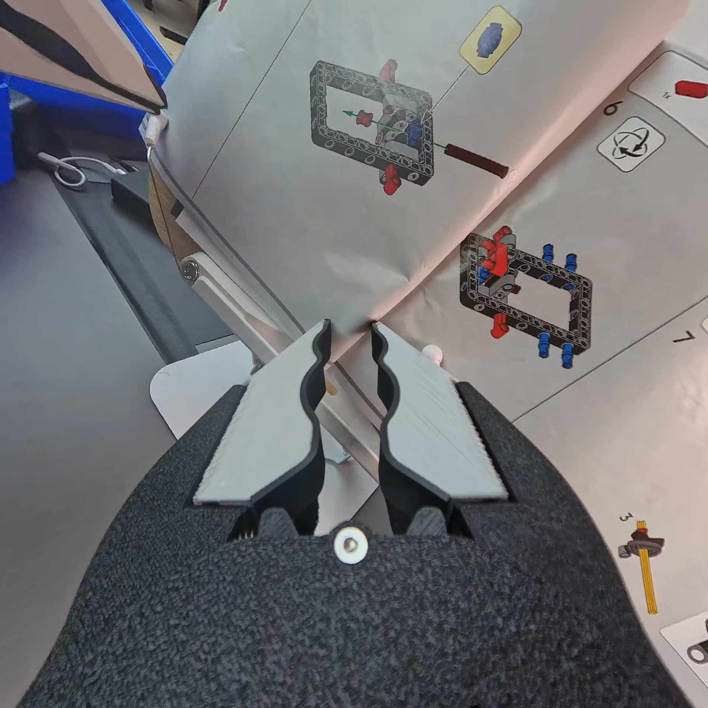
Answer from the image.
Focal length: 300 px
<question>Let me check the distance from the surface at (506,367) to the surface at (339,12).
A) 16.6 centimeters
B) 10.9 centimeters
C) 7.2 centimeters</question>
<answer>A) 16.6 centimeters</answer>
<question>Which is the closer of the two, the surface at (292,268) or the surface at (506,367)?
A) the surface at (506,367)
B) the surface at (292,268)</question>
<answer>A) the surface at (506,367)</answer>
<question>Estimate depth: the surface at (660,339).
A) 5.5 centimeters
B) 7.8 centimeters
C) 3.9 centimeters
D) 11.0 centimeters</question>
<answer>D) 11.0 centimeters</answer>
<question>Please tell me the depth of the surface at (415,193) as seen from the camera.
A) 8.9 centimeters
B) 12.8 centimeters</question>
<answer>B) 12.8 centimeters</answer>
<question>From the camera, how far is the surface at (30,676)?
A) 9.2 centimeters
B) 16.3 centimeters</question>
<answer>B) 16.3 centimeters</answer>
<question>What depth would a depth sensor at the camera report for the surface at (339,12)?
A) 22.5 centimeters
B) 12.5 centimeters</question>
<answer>B) 12.5 centimeters</answer>
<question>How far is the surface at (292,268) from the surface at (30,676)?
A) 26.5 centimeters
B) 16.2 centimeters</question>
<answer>A) 26.5 centimeters</answer>
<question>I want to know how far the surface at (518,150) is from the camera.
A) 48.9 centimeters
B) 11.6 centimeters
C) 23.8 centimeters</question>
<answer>B) 11.6 centimeters</answer>
